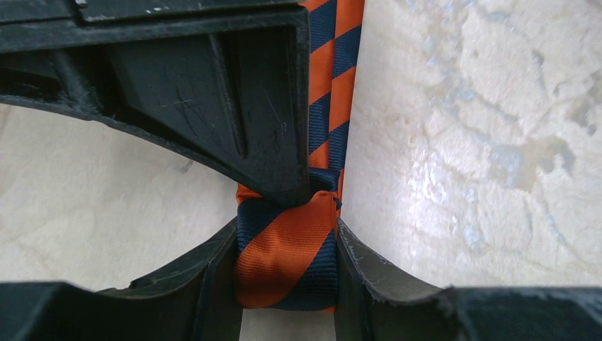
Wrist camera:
Of the surface at <55, 216> and the surface at <28, 45>, nearest the camera position is the surface at <28, 45>.
The camera depth at the surface at <207, 255> is 9.4 cm.
The estimated depth of the surface at <506, 20> from the camera is 18.1 cm.
